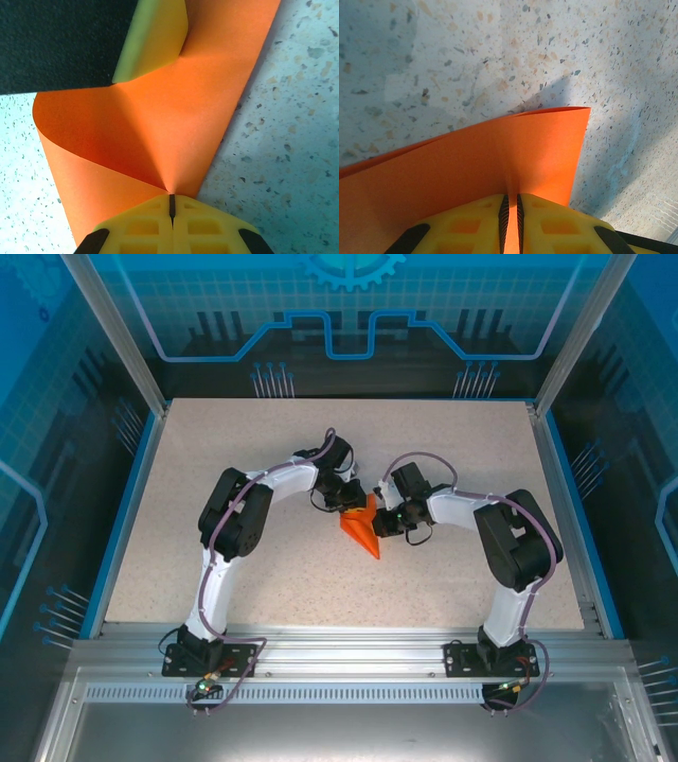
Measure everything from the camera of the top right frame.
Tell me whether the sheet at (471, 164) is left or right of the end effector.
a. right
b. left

b

